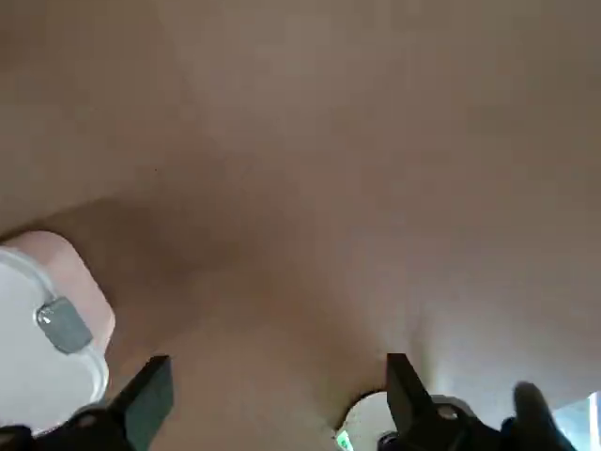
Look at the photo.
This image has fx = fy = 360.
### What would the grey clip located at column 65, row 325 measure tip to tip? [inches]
2.7 inches

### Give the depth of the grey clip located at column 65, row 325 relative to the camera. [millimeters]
423 millimeters

